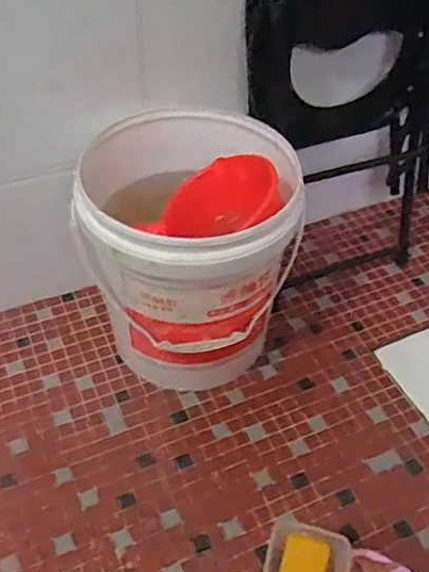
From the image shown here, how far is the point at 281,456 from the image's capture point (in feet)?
3.001

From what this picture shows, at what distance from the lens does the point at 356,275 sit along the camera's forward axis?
1.167 m

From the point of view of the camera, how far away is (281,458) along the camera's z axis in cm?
91.4

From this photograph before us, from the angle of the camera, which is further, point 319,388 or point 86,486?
point 319,388

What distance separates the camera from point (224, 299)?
2.748 ft

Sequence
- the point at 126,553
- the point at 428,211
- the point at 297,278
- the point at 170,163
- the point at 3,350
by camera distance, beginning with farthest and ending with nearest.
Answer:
the point at 428,211 > the point at 297,278 > the point at 3,350 > the point at 170,163 > the point at 126,553

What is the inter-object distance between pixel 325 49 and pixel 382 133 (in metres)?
0.256

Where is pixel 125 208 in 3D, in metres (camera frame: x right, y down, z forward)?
(-0.156, -0.134, 1.057)

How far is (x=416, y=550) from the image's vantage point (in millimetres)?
810

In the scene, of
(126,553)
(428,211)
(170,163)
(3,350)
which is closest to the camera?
(126,553)

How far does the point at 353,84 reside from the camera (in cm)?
98.3

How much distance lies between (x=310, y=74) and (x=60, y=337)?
23.83 inches

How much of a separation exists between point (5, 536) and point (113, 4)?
73.3 centimetres

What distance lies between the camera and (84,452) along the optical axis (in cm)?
90.1

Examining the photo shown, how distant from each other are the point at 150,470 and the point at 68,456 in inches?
4.97

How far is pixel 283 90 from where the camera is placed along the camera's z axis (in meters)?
0.922

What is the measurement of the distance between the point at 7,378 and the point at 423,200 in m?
0.920

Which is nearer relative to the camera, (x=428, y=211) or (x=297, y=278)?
(x=297, y=278)

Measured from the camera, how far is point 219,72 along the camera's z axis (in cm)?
94.5

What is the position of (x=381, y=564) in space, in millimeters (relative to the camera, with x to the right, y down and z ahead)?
(223, 371, 785)

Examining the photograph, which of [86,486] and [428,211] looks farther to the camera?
[428,211]

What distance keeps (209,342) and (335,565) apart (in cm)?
34.0

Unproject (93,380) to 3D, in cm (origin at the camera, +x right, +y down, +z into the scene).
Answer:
(-20.4, 16.0, 100.6)
